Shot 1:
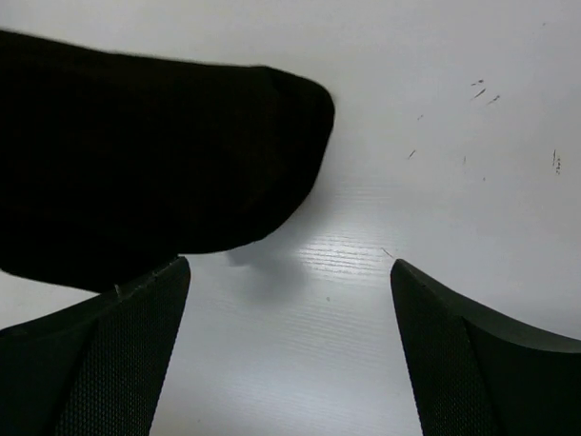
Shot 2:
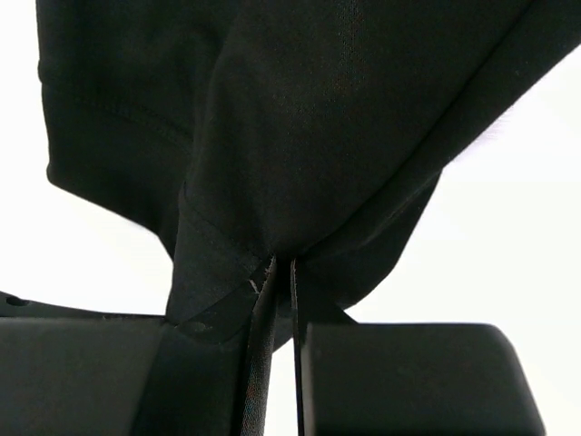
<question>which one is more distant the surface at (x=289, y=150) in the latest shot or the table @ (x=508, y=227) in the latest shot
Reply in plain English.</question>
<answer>The table @ (x=508, y=227) in the latest shot is deeper.</answer>
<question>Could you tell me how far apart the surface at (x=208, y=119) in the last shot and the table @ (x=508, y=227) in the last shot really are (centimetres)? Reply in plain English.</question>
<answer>Straight line: 14.9 centimetres.</answer>
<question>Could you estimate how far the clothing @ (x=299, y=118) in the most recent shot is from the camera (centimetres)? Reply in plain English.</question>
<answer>Somewhere near 13.4 centimetres.</answer>
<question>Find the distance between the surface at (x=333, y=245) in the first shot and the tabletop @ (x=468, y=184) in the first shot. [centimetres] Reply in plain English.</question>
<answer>Somewhere around 13.5 centimetres.</answer>
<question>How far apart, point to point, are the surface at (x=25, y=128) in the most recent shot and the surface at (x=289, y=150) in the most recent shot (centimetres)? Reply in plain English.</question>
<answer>~18.3 centimetres</answer>
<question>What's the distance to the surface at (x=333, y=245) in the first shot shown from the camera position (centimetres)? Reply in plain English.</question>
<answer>Around 36.6 centimetres.</answer>
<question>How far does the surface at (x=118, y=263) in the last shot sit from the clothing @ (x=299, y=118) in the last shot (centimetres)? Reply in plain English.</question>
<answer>Roughly 19.5 centimetres.</answer>
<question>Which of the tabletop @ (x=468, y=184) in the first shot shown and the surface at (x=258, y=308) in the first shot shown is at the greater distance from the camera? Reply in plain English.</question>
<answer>That's the surface at (x=258, y=308) in the first shot shown.</answer>
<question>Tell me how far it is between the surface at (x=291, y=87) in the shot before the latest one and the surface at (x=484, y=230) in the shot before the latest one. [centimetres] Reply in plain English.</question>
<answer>23.5 centimetres or so.</answer>
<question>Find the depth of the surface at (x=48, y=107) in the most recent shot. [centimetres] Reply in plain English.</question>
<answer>The camera is 19.1 centimetres from the surface at (x=48, y=107) in the most recent shot.</answer>
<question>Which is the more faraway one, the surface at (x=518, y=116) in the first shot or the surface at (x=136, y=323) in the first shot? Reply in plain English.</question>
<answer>The surface at (x=518, y=116) in the first shot, it's more distant.</answer>
